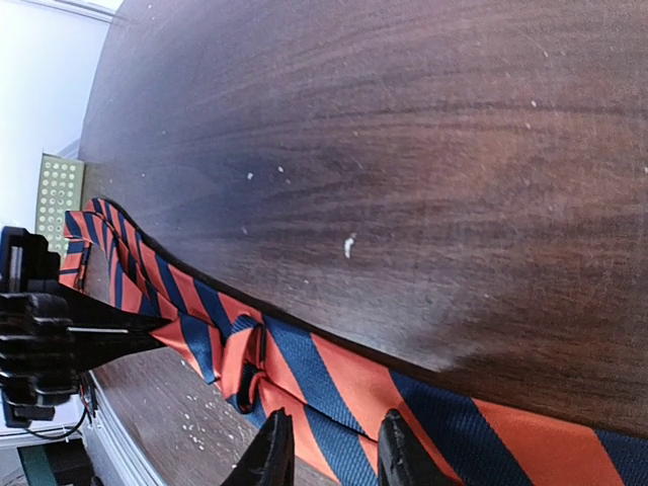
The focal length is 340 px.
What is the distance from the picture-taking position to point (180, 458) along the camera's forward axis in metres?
0.214

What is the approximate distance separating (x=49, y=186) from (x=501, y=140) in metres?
0.618

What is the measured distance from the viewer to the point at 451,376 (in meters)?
0.093

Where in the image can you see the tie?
[344, 381]

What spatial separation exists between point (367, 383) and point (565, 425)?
65 millimetres

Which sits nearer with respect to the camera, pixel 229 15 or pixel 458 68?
pixel 458 68

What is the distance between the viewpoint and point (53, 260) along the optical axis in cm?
16.4

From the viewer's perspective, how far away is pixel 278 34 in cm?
15.2

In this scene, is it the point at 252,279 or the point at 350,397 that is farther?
the point at 252,279

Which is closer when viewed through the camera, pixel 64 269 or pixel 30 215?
pixel 64 269

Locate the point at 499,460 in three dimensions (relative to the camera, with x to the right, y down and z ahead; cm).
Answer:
(4.9, 6.3, 7.6)

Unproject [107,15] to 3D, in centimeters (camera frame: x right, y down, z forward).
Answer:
(-51.9, -52.7, 56.7)

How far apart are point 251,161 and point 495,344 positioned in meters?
0.129

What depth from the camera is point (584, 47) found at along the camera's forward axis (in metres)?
0.068

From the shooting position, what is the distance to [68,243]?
0.419 m

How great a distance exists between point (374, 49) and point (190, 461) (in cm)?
27.6

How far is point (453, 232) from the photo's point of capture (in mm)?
96

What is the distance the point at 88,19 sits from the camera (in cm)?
55.2
